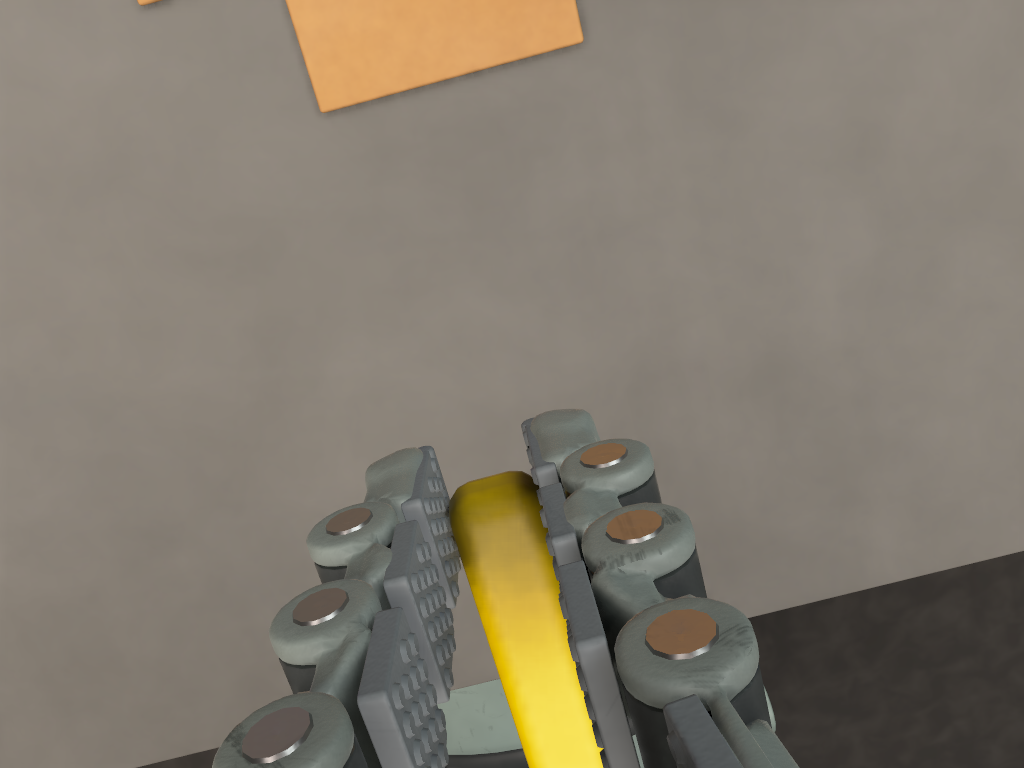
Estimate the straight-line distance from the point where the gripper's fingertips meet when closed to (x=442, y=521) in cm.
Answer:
1.1

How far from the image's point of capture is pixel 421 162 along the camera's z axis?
0.320 meters

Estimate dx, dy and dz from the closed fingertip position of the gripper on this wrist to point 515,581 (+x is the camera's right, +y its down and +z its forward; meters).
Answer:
(0.004, 0.012, 0.010)

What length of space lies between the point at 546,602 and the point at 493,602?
0.010m

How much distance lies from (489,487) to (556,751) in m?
0.058

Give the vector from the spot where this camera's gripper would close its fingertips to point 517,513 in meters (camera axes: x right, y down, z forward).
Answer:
(0.004, -0.002, 0.006)

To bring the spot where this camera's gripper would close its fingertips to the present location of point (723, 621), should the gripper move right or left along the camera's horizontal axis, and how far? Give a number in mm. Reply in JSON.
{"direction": "right", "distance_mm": 26}

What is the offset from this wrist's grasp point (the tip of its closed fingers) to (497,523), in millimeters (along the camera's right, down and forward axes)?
(1, 0, 6)

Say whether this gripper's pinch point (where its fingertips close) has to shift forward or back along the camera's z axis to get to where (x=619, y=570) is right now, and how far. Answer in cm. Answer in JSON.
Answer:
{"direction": "back", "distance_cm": 4.2}

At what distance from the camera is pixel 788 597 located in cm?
38.7

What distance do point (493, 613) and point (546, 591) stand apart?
0.011 metres

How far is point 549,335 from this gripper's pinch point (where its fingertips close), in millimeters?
202

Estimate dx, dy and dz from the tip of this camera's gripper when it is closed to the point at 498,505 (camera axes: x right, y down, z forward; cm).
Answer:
(0.1, -0.3, 0.6)

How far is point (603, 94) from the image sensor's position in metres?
0.315

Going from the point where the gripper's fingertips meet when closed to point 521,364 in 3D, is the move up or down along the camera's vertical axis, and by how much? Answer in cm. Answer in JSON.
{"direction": "up", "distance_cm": 3.3}

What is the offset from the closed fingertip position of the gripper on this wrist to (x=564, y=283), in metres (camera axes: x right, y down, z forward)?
(0.024, -0.065, 0.190)

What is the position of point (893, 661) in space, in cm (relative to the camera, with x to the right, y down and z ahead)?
(58.9, 42.9, 130.8)

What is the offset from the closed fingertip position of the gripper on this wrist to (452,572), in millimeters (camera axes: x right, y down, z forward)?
(-7, 8, 0)

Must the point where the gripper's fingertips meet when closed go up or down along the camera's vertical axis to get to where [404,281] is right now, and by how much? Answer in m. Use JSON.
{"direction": "up", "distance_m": 0.066}

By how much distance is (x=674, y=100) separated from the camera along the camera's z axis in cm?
31.7
